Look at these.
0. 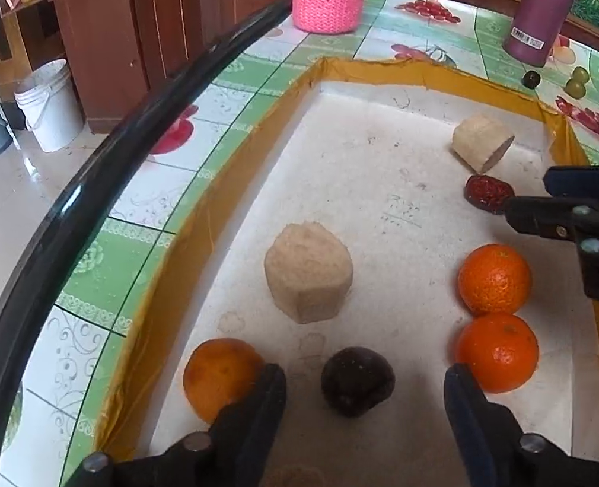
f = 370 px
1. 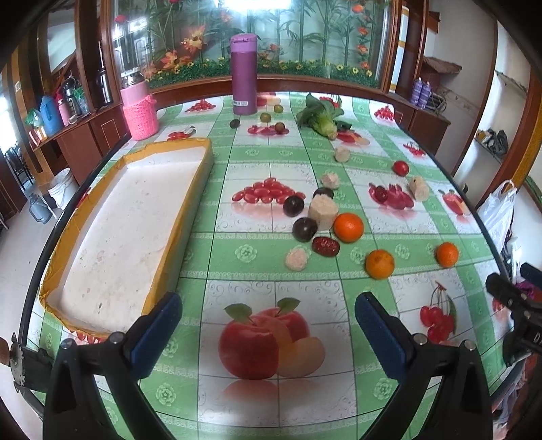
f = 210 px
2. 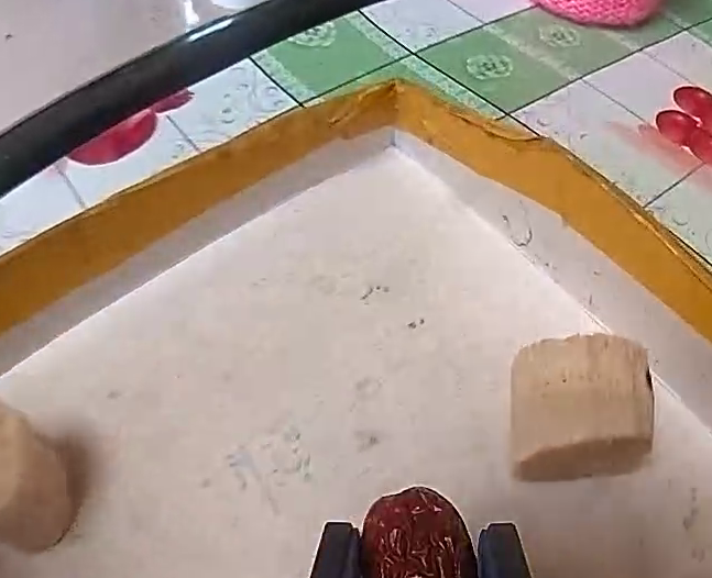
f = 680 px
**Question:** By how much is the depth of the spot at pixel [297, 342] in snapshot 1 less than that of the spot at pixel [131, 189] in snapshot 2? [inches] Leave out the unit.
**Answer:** 1.1

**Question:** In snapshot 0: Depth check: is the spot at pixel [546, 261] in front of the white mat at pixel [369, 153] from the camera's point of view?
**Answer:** yes

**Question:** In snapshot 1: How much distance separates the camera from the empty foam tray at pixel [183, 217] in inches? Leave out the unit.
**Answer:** 7.4

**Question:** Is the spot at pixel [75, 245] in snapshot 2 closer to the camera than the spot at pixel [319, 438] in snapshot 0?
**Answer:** no

